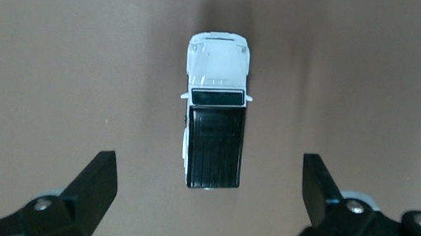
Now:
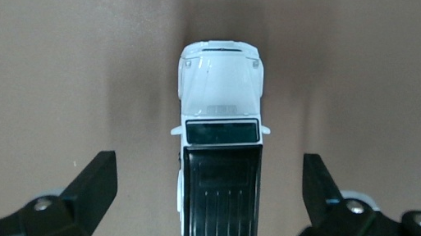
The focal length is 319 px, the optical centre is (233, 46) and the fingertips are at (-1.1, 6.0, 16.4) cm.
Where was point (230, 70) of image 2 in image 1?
[224, 54]
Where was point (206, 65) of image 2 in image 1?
[207, 50]
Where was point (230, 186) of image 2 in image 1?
[221, 135]
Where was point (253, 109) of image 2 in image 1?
[240, 83]
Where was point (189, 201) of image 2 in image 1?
[193, 144]
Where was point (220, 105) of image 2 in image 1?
[216, 78]
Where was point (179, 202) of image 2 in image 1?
[184, 150]
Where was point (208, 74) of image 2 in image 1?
[209, 56]
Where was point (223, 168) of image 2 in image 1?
[217, 122]
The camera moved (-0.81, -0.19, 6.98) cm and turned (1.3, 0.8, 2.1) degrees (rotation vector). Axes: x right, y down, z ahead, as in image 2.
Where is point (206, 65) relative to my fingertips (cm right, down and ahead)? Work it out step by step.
Match in image 1: (207, 50)
Lens distortion: small
With the camera's turn undone = (207, 50) rotated by (-1.3, -0.8, -2.1) degrees = (203, 58)
Parallax in y = 58 - 65 = -7 px, too small to triangulate
Depth by eye: about 18.2 cm
Right of the camera = (x - centre x) * depth / focal length = (206 - 233) * 18.2 / 319 = -1.5 cm
Down from the camera = (y - centre y) * depth / focal length = (65 - 46) * 18.2 / 319 = 1.1 cm
Offset = (right, down, depth) - fingertips = (-1.5, 1.1, 18.2) - (-1.1, 6.0, 16.4) = (-0.4, -4.9, 1.8) cm
Between the fingers? no
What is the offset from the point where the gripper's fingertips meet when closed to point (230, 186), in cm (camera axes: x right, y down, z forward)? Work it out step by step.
Match in image 1: (221, 135)
Lens distortion: small
With the camera's turn undone = (221, 135) rotated by (-1.3, -0.8, -2.1) degrees = (220, 143)
Parallax in y = 143 - 186 = -43 px
Pixels from centre = 143 - 46 = 97 px
Depth = (focal length * move down - pixels from centre * move ahead) / parallax = (319 * (-0.19) - 97 * 6.98) / (-43) = (-60.61 - 677.06) / (-43) = -737.67 / (-43) = 17.2 cm
Right of the camera = (x - centre x) * depth / focal length = (230 - 233) * 17.2 / 319 = -0.2 cm
Down from the camera = (y - centre y) * depth / focal length = (186 - 46) * 17.2 / 319 = 7.5 cm
Offset = (right, down, depth) - fingertips = (-0.2, 7.5, 17.2) - (-1.1, 6.0, 16.4) = (0.9, 1.5, 0.8) cm
Between the fingers? maybe
